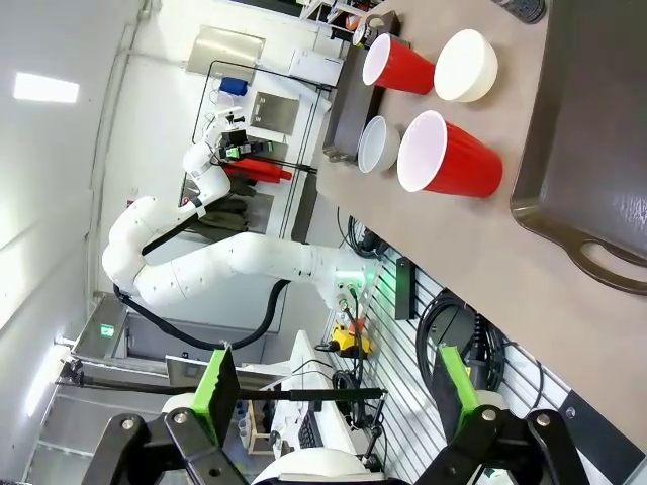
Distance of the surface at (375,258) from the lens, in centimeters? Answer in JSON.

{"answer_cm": 98.2}

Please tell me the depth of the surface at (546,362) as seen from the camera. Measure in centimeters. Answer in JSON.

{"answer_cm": 30.6}

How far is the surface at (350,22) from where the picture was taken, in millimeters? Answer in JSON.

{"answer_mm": 3204}

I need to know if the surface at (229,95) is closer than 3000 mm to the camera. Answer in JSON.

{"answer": false}

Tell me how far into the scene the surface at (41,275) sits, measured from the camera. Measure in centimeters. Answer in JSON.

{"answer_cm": 248.9}

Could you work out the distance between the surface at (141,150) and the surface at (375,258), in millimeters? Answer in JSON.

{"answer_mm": 3928}

